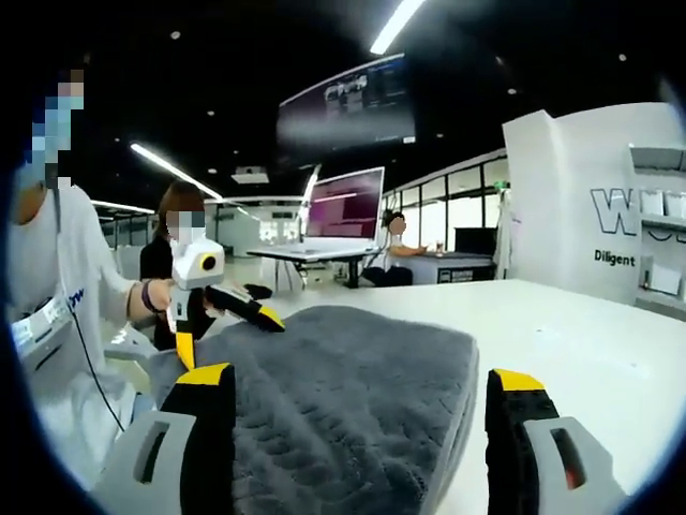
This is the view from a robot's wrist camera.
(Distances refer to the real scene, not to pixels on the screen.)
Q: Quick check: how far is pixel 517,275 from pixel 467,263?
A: Best guess: 0.69 m.
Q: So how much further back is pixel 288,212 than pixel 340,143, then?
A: Pixel 288,212 is 4.59 m farther back.
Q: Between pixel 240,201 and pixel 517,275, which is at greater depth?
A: Pixel 240,201 is the farther one.
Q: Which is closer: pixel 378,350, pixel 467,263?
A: Pixel 378,350 is nearer the lens.
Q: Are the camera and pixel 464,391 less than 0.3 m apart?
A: yes
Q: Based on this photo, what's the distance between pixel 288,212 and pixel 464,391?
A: ~5.55 m
